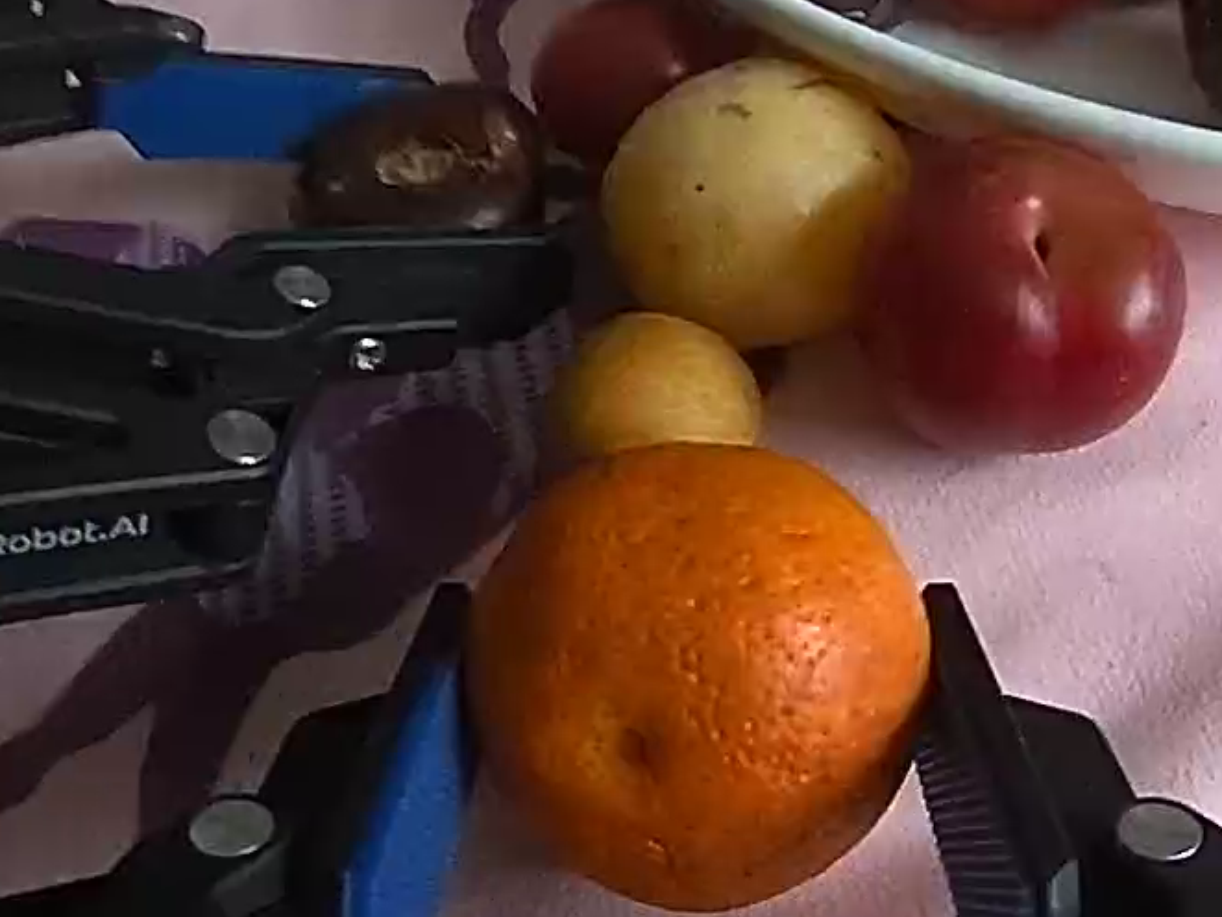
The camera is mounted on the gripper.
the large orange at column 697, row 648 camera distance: 3.8 inches
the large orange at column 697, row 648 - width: 1.7 inches
